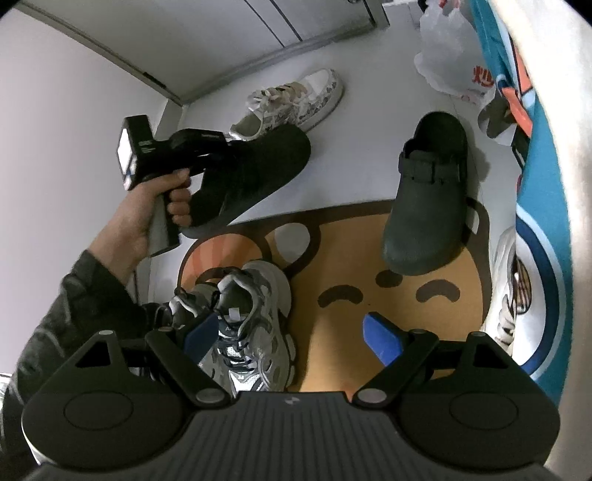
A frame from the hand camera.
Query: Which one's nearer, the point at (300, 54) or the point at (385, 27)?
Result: the point at (385, 27)
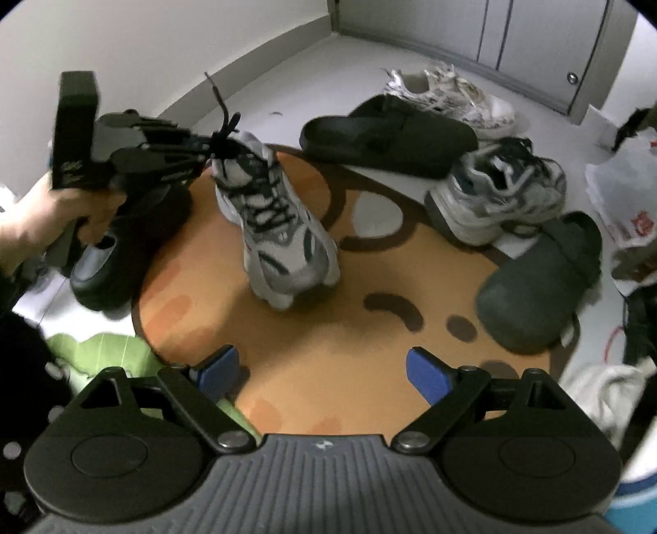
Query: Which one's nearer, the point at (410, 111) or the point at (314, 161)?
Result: the point at (410, 111)
